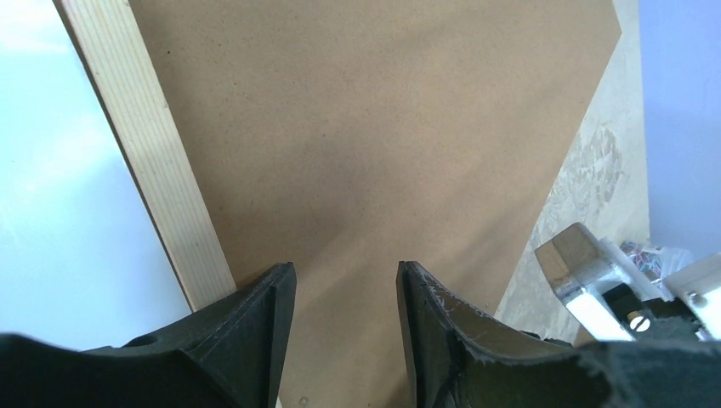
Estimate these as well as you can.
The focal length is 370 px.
For the spot at <31, 104> versus the spot at <124, 314>, the deeper object is the spot at <124, 314>.
The direct distance between the spot at <209, 345> and the spot at <124, 314> works out to 0.073 m.
In camera coordinates, the spot at <663, 335> has a depth of 0.120 m.
The camera is separated from the spot at <68, 246> by 0.108 m.
